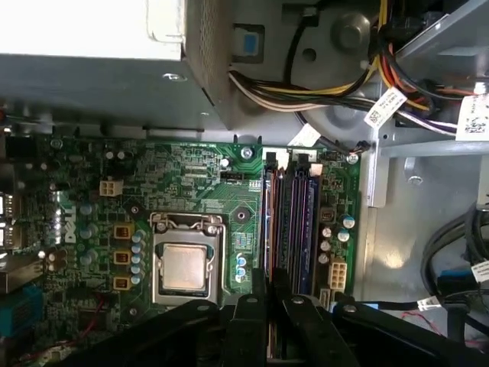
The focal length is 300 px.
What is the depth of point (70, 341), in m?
0.222
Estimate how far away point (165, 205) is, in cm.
21.2
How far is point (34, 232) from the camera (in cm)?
21.5
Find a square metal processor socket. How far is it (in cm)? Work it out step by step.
Location: (184, 267)
Edge pixels: (183, 290), (185, 245)
Apparent size = √((185 - 183)² + (290 - 245)²) = 45 px
Actual size ≈ 3.3 cm
Depth = focal length · actual size / apparent size = 300 · 3.3 / 45 = 22.0 cm
